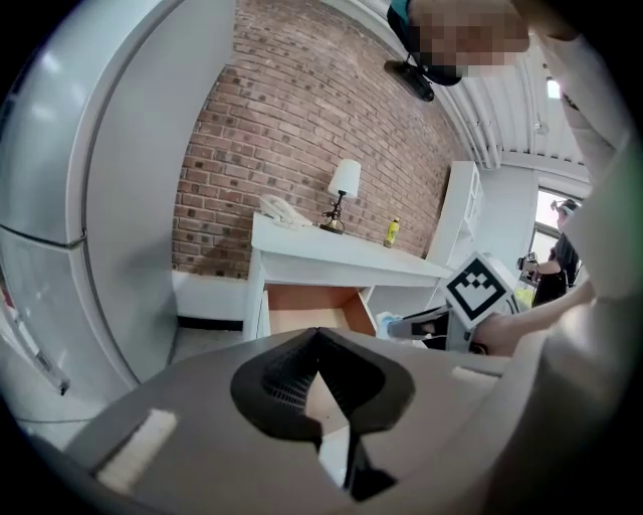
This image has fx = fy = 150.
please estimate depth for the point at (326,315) Depth: 46.0 centimetres.
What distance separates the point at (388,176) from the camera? Around 103.6 centimetres.
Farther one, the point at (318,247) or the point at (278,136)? The point at (278,136) is the farther one.
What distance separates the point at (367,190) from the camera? I'd say 99.7 centimetres.
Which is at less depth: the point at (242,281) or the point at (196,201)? the point at (196,201)
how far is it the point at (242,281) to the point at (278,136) Just about 81.6 centimetres.
